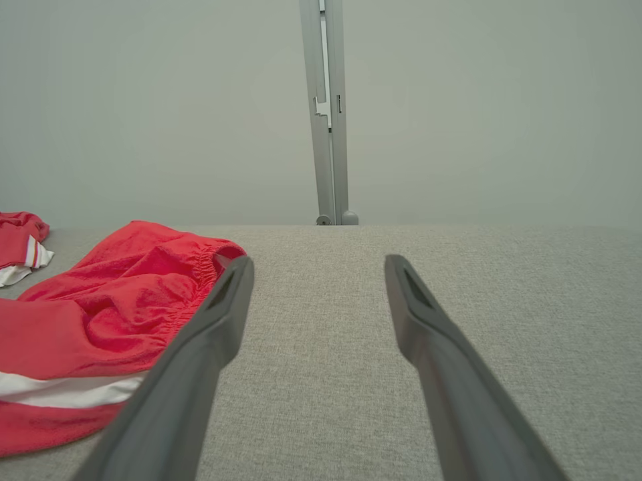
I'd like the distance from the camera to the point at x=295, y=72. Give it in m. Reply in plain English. Close to 0.565 m.
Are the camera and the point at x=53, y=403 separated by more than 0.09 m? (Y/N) Y
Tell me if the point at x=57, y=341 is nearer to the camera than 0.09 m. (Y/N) N
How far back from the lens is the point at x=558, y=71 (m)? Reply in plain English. About 0.509 m from the camera.
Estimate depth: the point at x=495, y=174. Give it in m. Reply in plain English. I'd estimate 0.604 m.
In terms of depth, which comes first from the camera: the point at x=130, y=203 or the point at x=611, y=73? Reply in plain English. That would be the point at x=611, y=73.
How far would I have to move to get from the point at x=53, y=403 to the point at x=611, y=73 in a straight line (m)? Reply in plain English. roughly 0.778 m
